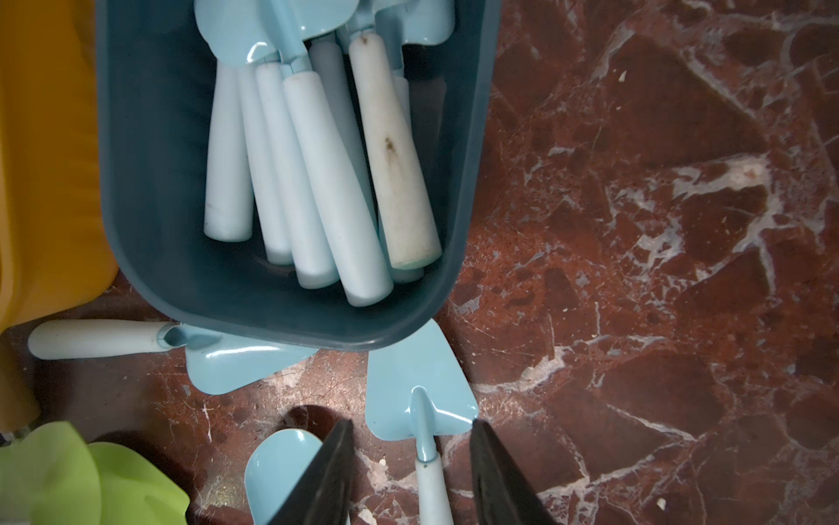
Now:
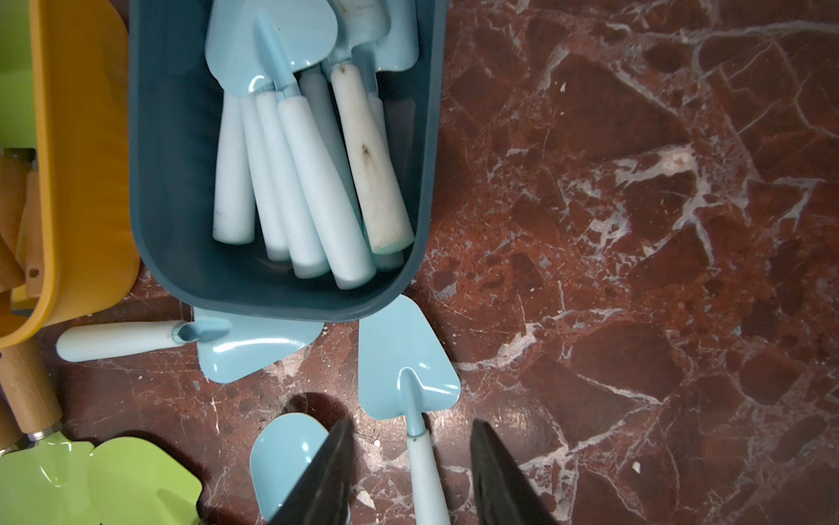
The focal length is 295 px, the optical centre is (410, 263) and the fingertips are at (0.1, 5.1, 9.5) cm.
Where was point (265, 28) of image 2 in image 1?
out of view
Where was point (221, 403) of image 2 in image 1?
[214, 410]
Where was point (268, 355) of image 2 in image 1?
[266, 366]
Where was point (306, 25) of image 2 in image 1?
out of view
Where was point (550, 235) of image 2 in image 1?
[591, 250]
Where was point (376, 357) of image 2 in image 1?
[387, 375]
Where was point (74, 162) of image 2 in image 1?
[31, 135]
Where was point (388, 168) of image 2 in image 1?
[415, 168]
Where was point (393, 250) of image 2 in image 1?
[417, 266]
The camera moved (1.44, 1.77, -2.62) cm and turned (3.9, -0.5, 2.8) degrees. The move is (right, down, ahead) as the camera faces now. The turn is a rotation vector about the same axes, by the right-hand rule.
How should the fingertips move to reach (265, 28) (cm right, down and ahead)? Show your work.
In image 1: out of view, so can't triangulate
Estimated depth ≈ 16.4 cm
Right of the camera ≈ -8.1 cm
Down from the camera ≈ -12.2 cm
From the fingertips = (right, down, depth) − fingertips = (-8.1, -12.2, 16.4) − (0.1, 5.1, 9.5) = (-8.2, -17.3, 6.9) cm
Between the fingers? no
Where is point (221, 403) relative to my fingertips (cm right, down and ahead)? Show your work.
In image 1: (214, 410)
Lens distortion: small
Without the rotation = (214, 410) rotated by (-3.9, 0.5, -2.8) degrees = (218, 445)
Parallax in y = 445 − 403 = 42 px
Pixels from centre = 445 − 263 = 182 px
Depth = (focal length × move down − pixels from centre × move ahead) ÷ parallax = (295 × 1.77 − 182 × (-2.62)) ÷ 42 = (522.15 − (-476.84)) ÷ 42 = 998.99 ÷ 42 = 23.8 cm
Right of the camera ≈ -15.3 cm
Down from the camera ≈ 10.5 cm
From the fingertips = (right, down, depth) − fingertips = (-15.3, 10.5, 23.8) − (0.1, 5.1, 9.5) = (-15.4, 5.4, 14.3) cm
Between the fingers? no
